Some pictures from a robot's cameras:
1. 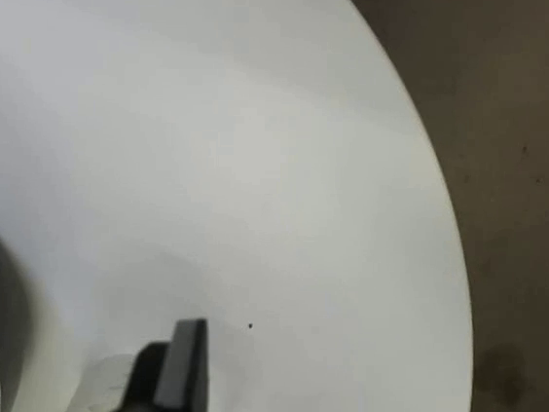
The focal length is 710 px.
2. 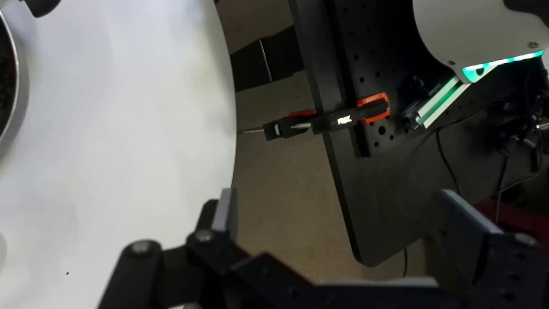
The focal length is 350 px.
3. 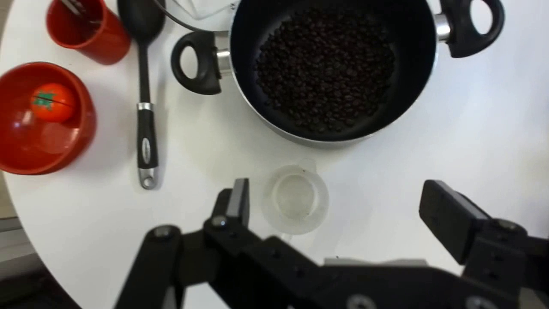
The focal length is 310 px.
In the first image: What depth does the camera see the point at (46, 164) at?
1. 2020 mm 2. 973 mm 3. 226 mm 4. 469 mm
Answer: 4. 469 mm
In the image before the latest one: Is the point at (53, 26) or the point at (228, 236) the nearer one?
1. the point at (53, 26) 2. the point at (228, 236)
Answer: 2. the point at (228, 236)
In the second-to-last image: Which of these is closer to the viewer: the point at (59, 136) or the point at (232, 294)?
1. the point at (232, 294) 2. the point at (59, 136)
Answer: 1. the point at (232, 294)
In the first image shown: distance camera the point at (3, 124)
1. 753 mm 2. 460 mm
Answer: 2. 460 mm
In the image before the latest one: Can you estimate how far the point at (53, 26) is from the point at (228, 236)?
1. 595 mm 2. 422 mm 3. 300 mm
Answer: 2. 422 mm
